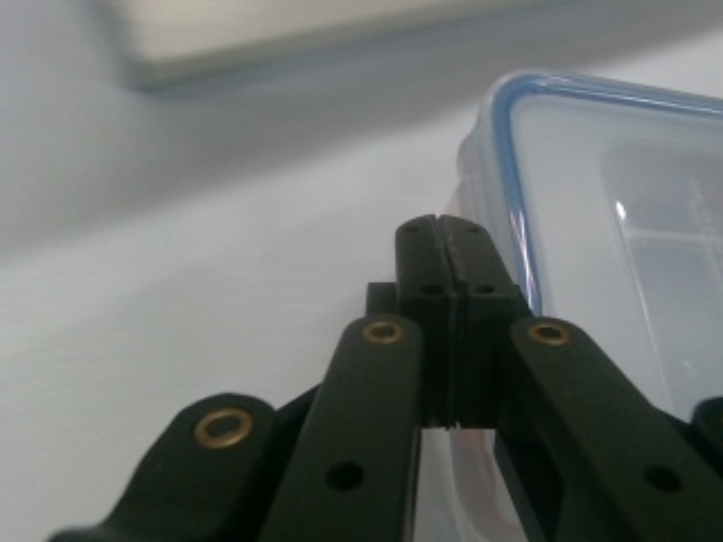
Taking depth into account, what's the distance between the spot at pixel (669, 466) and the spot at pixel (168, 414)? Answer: Roughly 12.0 cm.
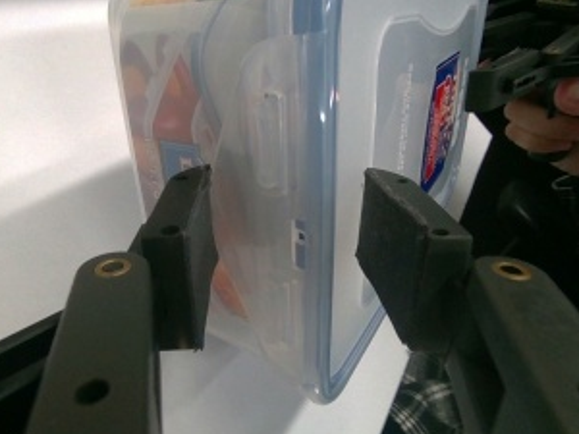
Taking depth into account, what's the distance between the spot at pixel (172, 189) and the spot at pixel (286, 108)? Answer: Roughly 3.3 cm.
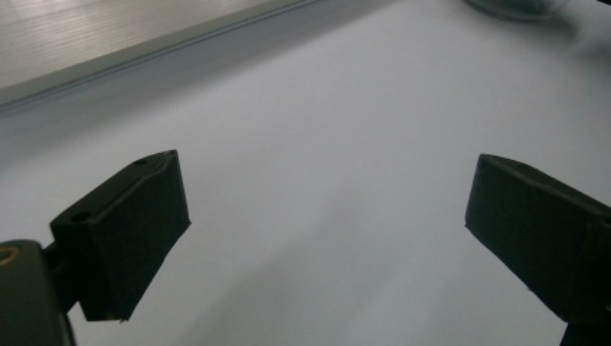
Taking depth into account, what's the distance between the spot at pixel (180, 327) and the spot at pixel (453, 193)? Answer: Roughly 16.3 cm.
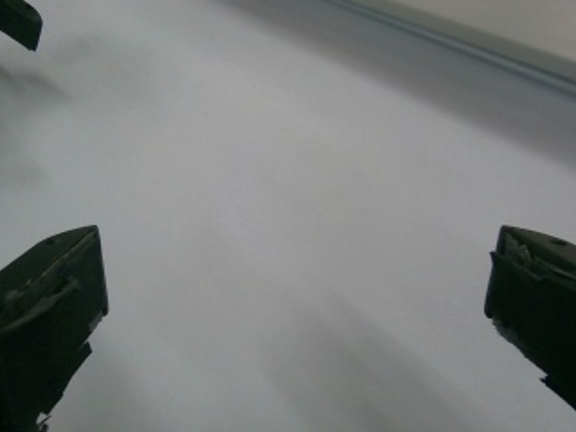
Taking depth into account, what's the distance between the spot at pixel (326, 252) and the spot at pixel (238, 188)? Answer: Roughly 5.4 cm.
